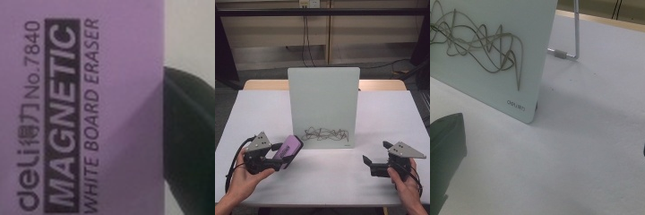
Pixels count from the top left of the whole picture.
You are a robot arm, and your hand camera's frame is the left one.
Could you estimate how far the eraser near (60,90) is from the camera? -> about 7.9 cm
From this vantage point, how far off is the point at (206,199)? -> about 7.6 cm
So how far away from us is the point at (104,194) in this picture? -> about 8.3 cm
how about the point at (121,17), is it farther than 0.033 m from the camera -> yes
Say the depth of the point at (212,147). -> about 7.3 cm
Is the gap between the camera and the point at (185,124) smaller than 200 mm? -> yes
